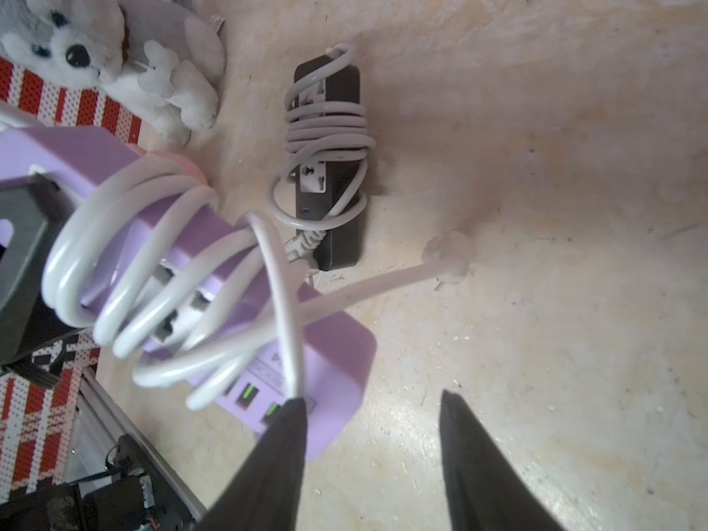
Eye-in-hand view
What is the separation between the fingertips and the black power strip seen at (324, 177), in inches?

roughly 7.6 inches

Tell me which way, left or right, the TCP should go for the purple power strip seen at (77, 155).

Going by the photo, left.

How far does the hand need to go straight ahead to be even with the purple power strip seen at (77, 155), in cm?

The purple power strip seen at (77, 155): 5.2 centimetres.

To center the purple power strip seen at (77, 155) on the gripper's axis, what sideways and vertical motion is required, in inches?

Go 4.2 inches to the left and 2.5 inches up.

